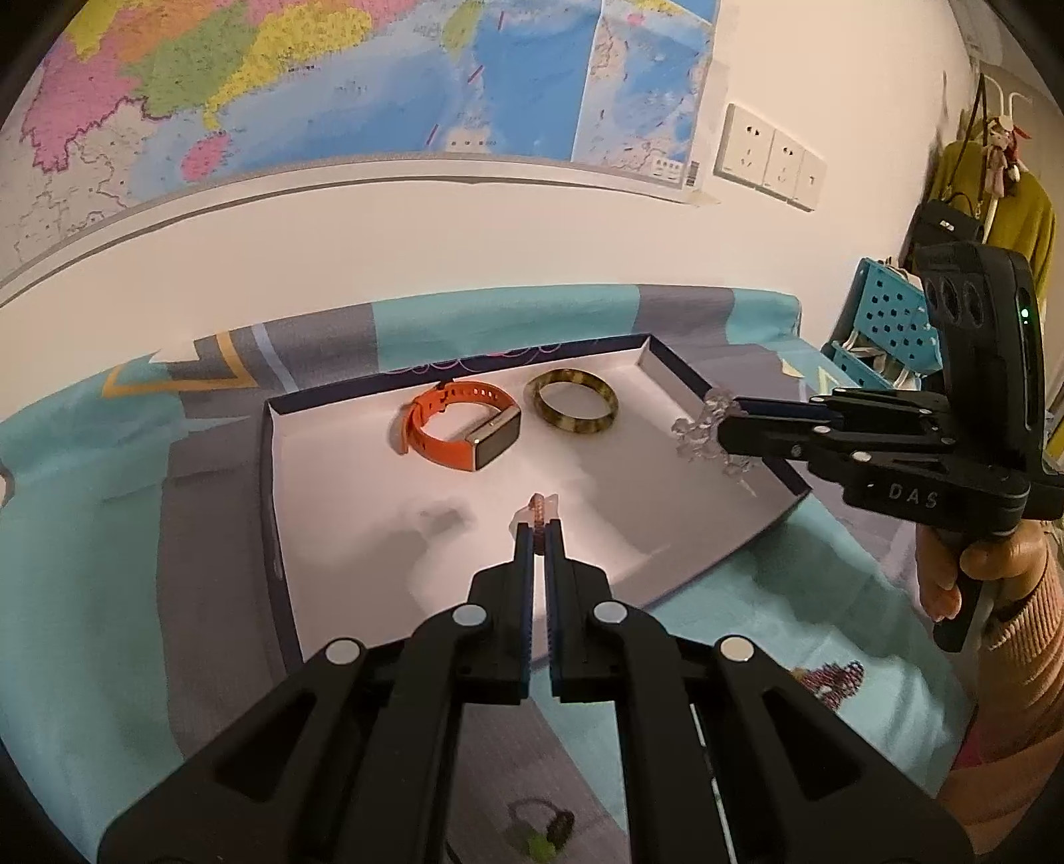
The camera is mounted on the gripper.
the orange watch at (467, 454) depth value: 22.1 centimeters
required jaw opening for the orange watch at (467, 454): 6.8 centimeters
